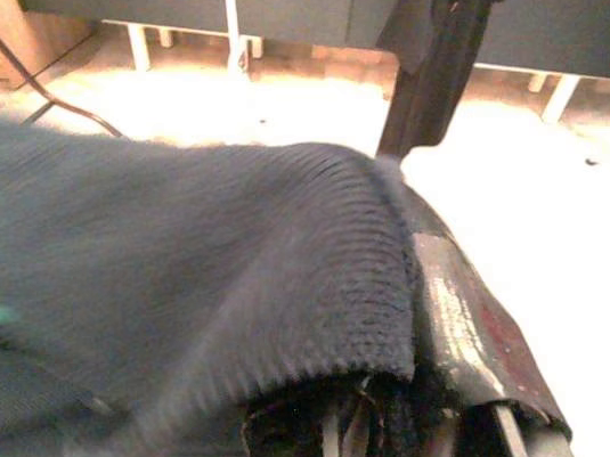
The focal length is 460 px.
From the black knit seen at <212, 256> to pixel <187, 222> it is 0.7 cm.
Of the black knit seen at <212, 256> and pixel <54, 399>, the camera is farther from pixel <54, 399>.
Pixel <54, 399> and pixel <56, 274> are 3.8 cm apart.
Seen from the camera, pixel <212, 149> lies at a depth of 7.1 cm.
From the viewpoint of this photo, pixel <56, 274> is 7.1 cm away.
